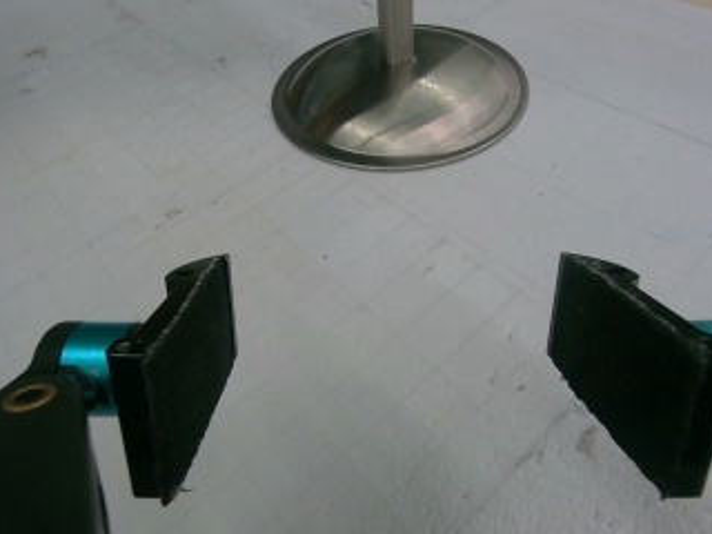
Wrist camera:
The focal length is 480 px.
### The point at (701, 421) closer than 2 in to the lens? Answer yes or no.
no

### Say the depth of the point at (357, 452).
It's 15.7 cm away.

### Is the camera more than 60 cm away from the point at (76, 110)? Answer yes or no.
no

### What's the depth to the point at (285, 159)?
Around 25.1 cm.

